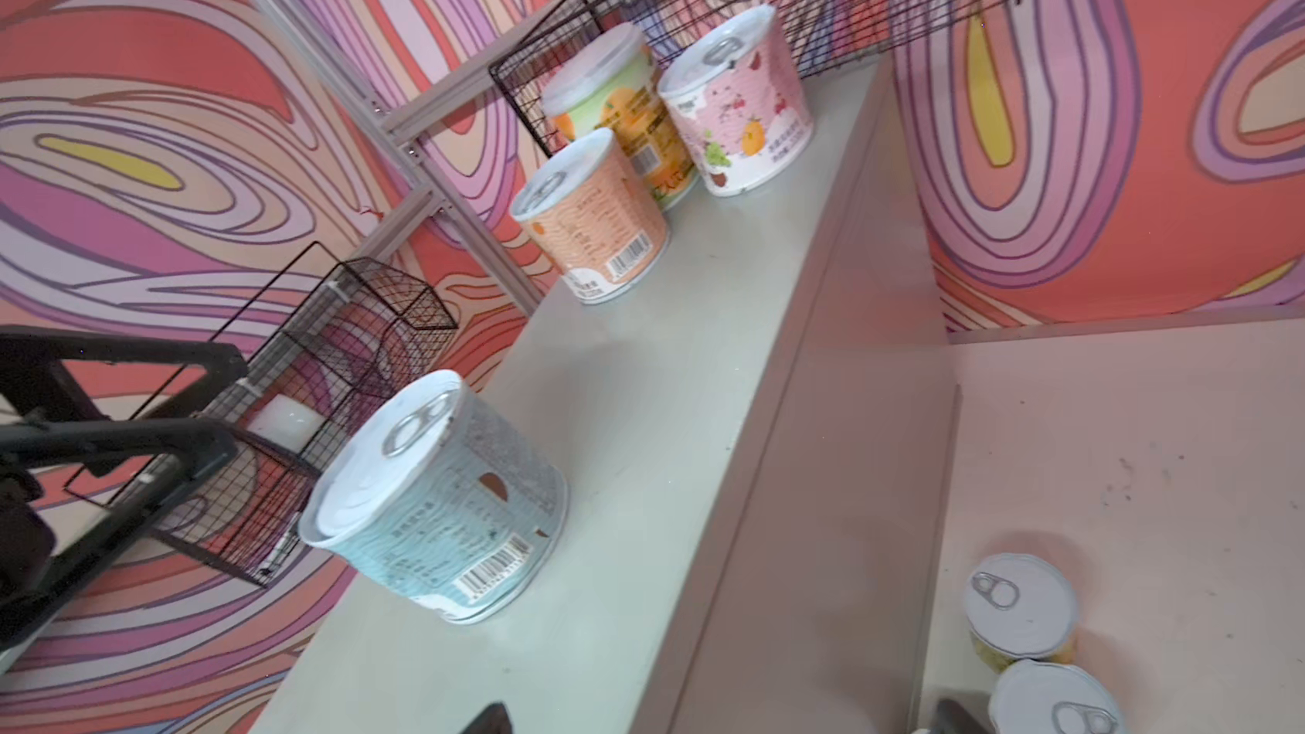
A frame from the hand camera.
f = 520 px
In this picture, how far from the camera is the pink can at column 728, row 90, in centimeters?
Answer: 27.7 cm, roughly.
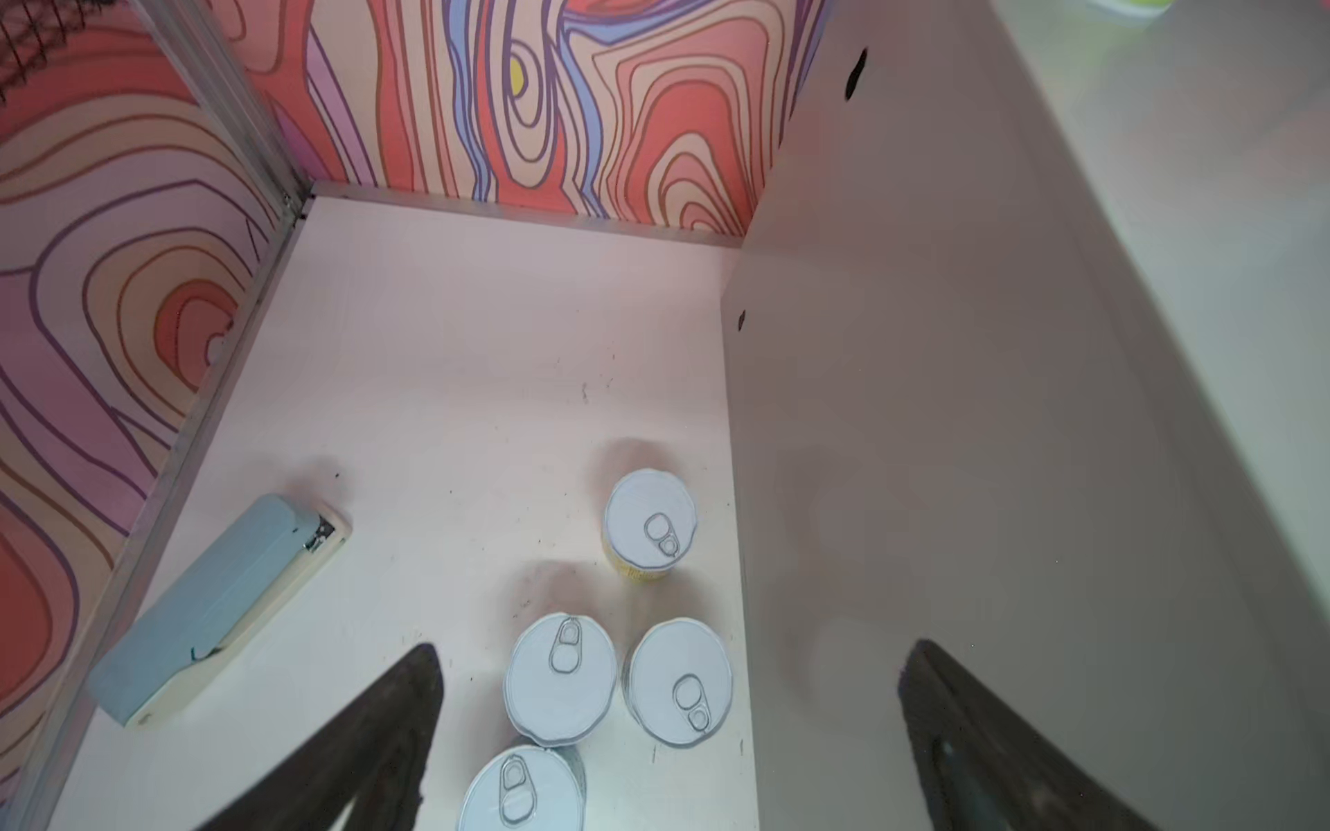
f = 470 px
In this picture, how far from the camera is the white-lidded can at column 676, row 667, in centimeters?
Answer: 32.5 cm, roughly.
